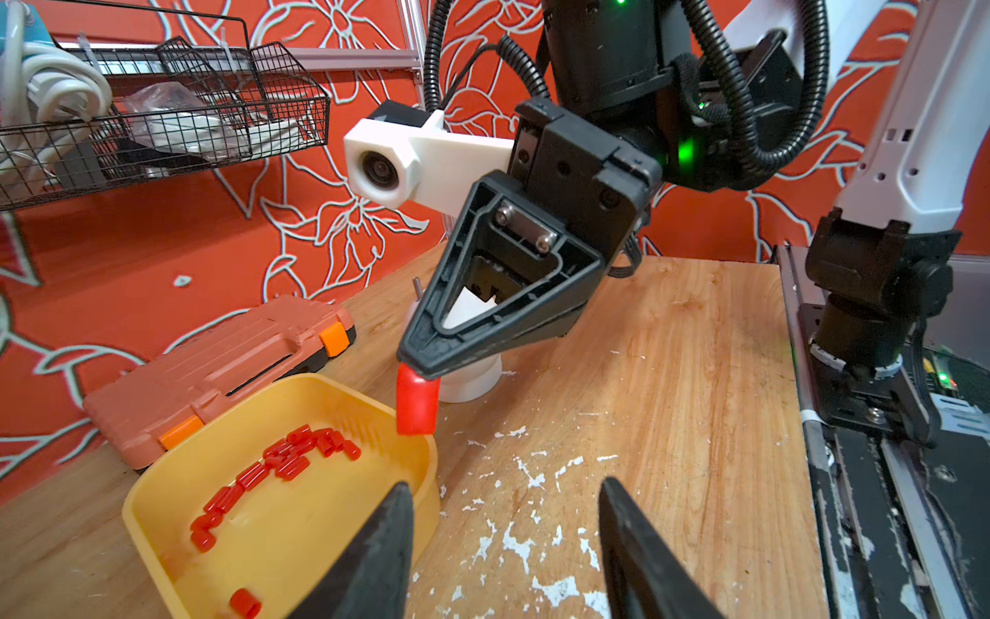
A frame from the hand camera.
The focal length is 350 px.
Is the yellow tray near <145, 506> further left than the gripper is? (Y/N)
Y.
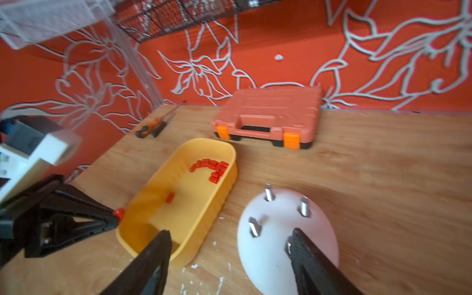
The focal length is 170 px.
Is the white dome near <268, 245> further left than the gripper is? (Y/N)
N.
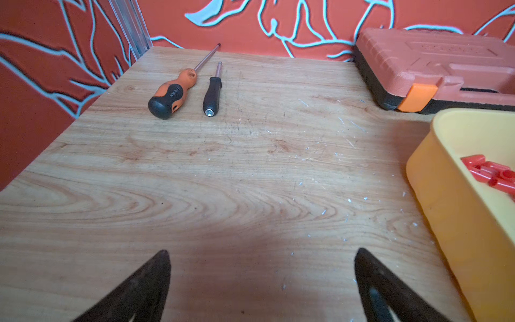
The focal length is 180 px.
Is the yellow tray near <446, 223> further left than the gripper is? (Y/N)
N.
